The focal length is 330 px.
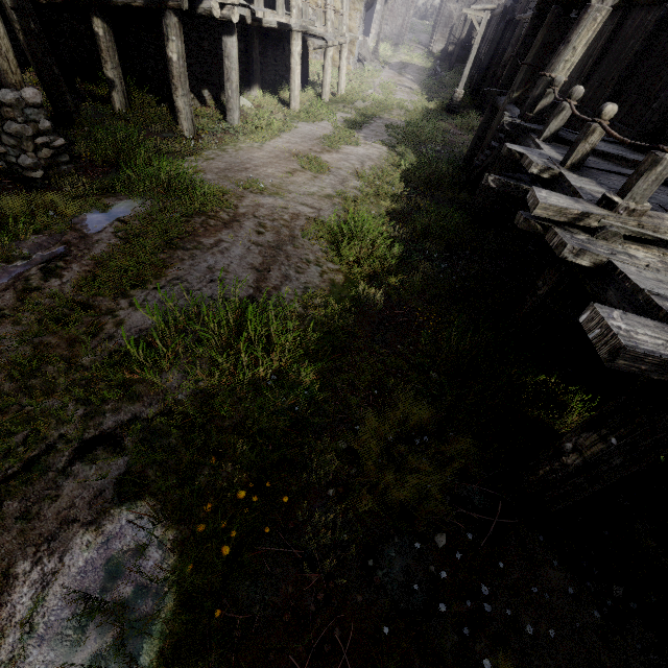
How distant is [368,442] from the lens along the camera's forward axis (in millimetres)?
2898

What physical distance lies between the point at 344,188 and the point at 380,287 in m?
3.69

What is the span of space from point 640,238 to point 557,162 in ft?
6.12

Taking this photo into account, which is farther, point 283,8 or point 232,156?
point 283,8

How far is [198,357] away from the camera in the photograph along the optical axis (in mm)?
3271

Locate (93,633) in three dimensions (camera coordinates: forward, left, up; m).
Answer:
(1.85, 1.33, -1.65)

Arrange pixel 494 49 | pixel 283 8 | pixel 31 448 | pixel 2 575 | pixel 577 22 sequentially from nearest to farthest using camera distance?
pixel 2 575, pixel 31 448, pixel 577 22, pixel 283 8, pixel 494 49

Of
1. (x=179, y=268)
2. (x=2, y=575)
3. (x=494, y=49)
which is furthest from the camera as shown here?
(x=494, y=49)

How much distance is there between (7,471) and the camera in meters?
2.30

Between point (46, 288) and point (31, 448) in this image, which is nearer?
point (31, 448)

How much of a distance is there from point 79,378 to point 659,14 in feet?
40.3

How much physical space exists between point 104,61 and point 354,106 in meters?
10.4

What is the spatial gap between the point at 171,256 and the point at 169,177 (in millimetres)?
2013

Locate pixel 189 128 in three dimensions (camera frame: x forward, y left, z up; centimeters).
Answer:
(891, 385, 547)

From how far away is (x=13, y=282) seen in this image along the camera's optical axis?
11.8ft

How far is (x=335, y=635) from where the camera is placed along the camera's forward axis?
2.10 m

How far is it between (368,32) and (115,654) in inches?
2254

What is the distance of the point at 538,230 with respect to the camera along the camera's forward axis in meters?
3.50

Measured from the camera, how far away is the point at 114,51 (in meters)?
8.66

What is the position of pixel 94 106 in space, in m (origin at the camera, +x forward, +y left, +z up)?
(9.22, 6.61, 6.27)

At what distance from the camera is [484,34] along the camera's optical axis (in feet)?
106

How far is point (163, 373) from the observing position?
309 cm

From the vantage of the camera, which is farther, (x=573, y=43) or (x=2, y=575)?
(x=573, y=43)
